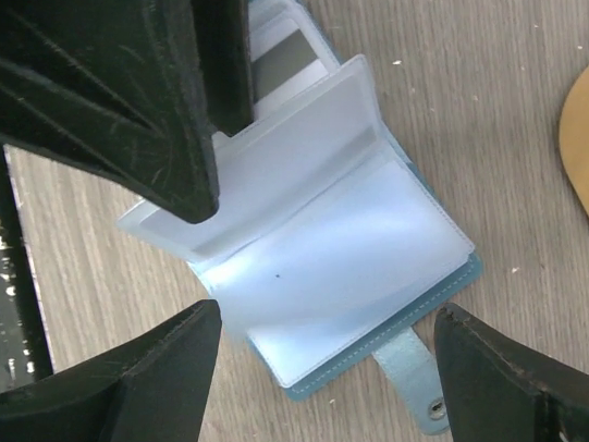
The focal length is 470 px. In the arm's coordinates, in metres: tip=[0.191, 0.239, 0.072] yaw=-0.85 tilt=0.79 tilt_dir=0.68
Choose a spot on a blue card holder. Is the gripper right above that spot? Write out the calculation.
Blue card holder: pixel (330, 254)
Going straight down, the gripper lands at: (320, 288)
Offset right in the picture ≈ 0.003 m
Offset up in the picture ≈ 0.014 m
Picture right, in the arm's axes = (cos(yaw), sin(yaw)) = (cos(-0.85), sin(-0.85)) = (0.660, -0.751)
Picture up, in the arm's axes = (-sin(yaw), cos(yaw)) = (0.751, 0.660)
Move = offset right · picture right + offset up · picture up = 0.003 · (0.660, -0.751) + 0.014 · (0.751, 0.660) = (0.012, 0.007) m
Goal = tip + move = (0.191, 0.239) + (0.012, 0.007) = (0.203, 0.246) m
Length of the move = √(0.012² + 0.007²) = 0.014 m
Lined up (within 0.02 m)? 0.014 < 0.02, so yes
